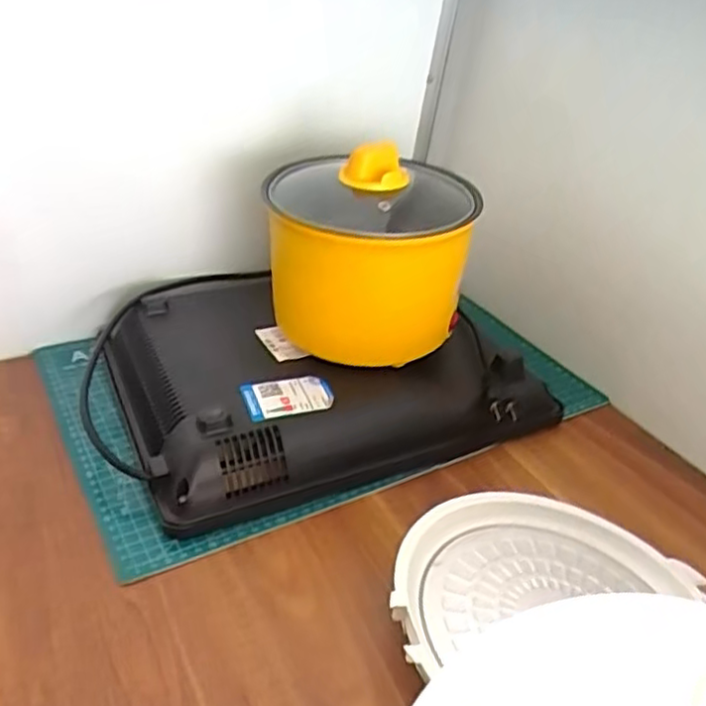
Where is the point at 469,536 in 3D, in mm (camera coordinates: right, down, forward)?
(77, 122, 466)

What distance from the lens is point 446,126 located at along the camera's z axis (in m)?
0.744

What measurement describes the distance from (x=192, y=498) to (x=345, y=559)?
0.380ft

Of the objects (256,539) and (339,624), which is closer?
(339,624)

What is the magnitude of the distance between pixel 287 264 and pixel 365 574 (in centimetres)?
25.3

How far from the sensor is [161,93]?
0.429 meters

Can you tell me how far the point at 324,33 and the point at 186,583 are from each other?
0.380 meters

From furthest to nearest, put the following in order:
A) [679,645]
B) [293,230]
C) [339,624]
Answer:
1. [293,230]
2. [339,624]
3. [679,645]

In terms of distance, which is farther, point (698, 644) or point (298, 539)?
point (298, 539)

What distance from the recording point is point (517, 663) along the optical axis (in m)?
0.286

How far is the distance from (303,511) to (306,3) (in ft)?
1.095

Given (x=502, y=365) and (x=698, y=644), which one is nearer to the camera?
(x=698, y=644)

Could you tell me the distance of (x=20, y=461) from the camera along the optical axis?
542 millimetres

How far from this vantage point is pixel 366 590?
449mm

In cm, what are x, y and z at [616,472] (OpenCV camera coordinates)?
(22.5, 10.2, 60.0)

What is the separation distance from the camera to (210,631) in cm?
41.5

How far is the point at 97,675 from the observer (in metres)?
0.394

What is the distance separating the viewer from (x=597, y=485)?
59.9 cm

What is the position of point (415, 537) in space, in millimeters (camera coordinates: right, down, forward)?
(40, 116, 442)

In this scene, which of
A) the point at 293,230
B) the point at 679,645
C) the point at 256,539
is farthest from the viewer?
the point at 293,230

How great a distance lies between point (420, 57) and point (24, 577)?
1.816ft

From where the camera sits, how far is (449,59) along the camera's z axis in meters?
0.693

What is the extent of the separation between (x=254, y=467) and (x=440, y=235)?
21.4cm
